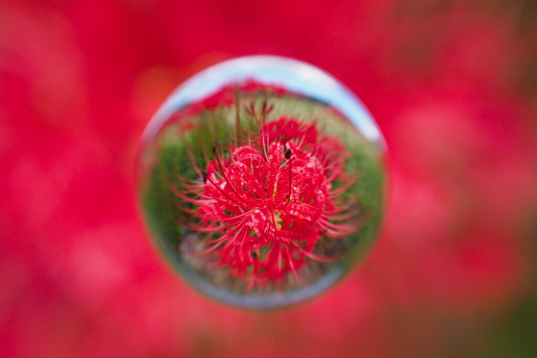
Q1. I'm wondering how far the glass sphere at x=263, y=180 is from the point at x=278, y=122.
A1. Approx. 1.8 centimetres.

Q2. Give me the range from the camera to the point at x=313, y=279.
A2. Approx. 19.8 centimetres.

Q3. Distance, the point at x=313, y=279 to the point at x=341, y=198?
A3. Approx. 3.0 centimetres.

